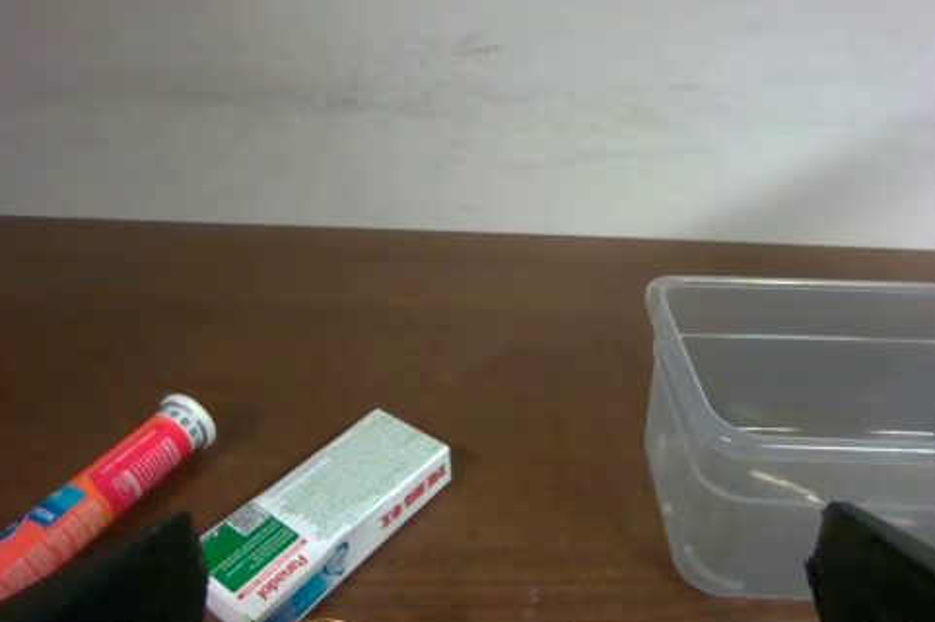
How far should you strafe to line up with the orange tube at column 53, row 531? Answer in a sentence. The off-center distance of the orange tube at column 53, row 531 from the gripper centerline is 20.2 centimeters to the left.
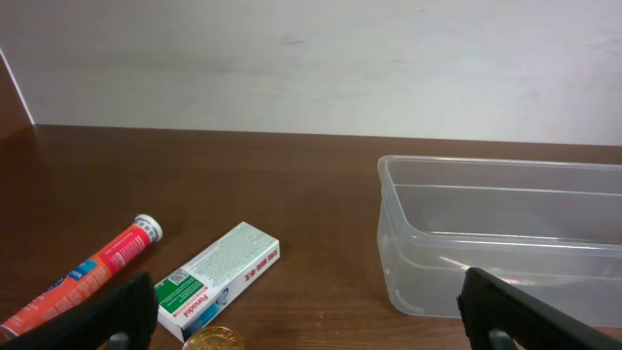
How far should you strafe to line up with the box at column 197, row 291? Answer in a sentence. The off-center distance of the box at column 197, row 291 from the gripper centerline is 9.6 centimeters to the left.
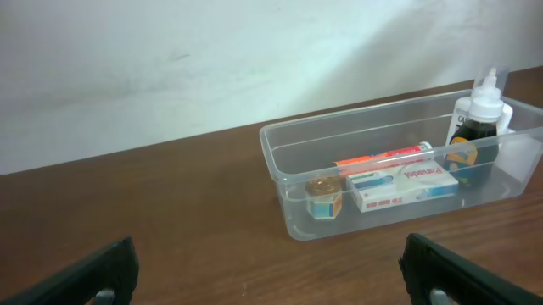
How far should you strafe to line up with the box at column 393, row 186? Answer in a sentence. The off-center distance of the box at column 393, row 186 from the gripper centerline is 13.1 centimeters to the right.
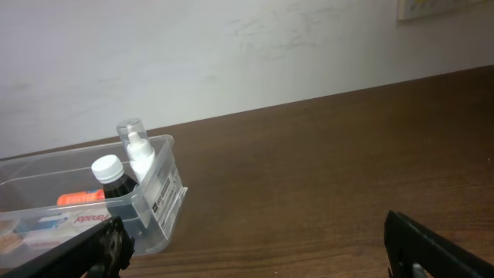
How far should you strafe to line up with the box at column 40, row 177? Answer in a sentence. The off-center distance of the box at column 40, row 177 from the gripper centerline is 30.6 centimeters to the left.
